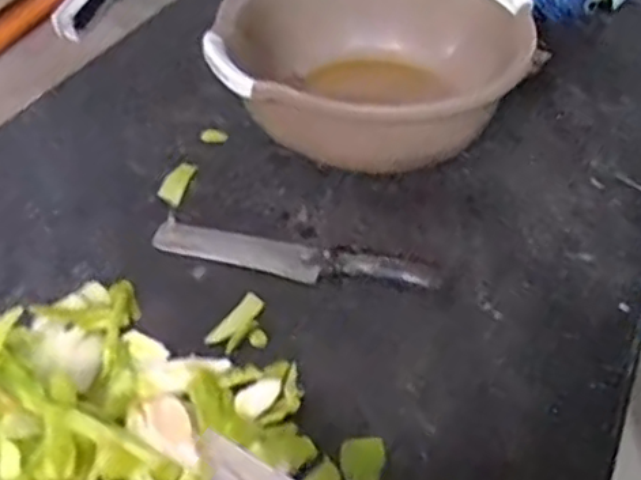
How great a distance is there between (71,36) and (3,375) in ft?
4.691

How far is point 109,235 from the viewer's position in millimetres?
824

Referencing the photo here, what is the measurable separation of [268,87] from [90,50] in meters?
1.257

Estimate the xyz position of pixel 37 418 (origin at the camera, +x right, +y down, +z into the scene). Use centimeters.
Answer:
(-20.8, 13.2, 63.1)

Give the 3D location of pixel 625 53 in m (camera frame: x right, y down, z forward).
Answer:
(0.457, -0.280, 1.132)

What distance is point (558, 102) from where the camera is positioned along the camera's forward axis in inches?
37.50

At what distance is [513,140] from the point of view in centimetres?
87.0

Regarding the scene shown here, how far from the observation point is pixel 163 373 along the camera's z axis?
695 millimetres

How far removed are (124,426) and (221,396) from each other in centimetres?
8.1

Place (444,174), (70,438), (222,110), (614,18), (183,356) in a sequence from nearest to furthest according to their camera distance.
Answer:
(70,438) < (183,356) < (444,174) < (222,110) < (614,18)

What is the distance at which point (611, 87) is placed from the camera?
3.568 ft

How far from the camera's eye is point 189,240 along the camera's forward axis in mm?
819

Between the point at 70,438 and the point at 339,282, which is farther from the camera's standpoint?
the point at 339,282

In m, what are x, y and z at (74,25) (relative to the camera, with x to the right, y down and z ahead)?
(-0.563, -0.502, 1.914)

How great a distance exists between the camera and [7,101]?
1.694 m

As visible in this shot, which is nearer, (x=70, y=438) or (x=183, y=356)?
(x=70, y=438)

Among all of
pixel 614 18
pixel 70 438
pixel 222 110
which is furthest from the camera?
pixel 614 18

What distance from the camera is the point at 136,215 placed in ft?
2.785

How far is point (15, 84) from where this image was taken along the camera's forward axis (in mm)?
1748

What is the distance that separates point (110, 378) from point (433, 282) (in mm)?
294

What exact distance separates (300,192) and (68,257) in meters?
0.237

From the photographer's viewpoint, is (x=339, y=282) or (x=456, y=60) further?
(x=456, y=60)

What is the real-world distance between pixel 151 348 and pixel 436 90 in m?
0.544
